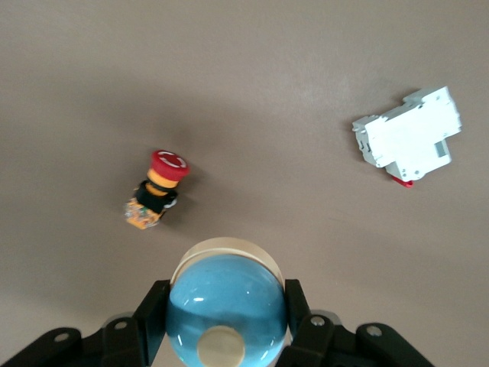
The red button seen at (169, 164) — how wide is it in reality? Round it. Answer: 4 centimeters
